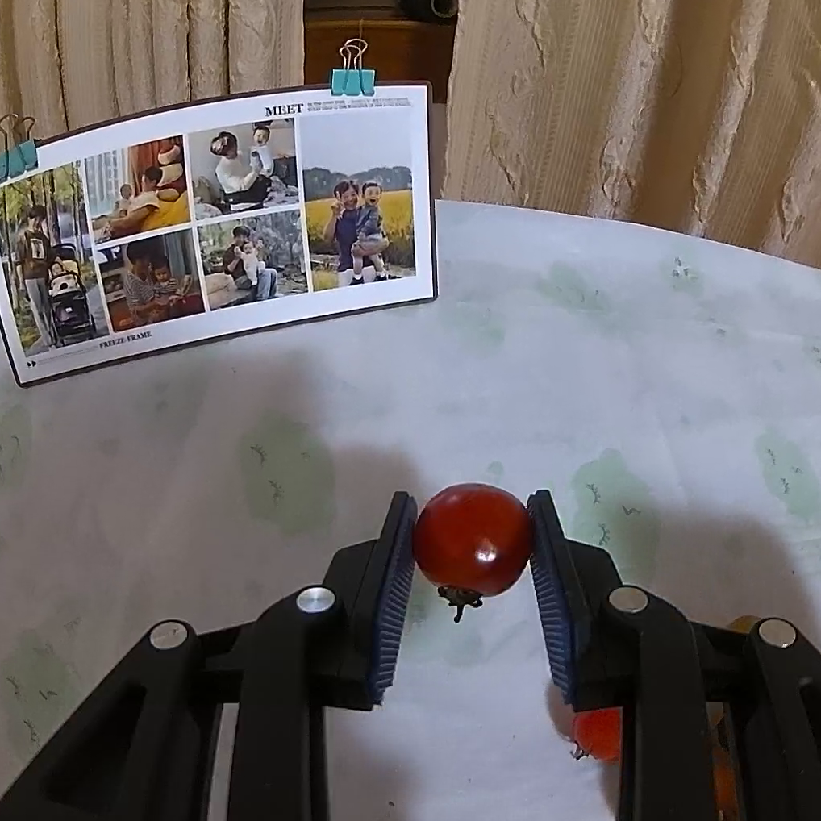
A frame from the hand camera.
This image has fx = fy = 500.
**Does the red tomato near column 474, row 529 surpass 1.9 cm in width?
a: No b: Yes**
b: Yes

**What's the z-distance of the red tomato near column 474, row 529 from the camera?
a: 11.4 cm b: 22.9 cm**
a: 11.4 cm

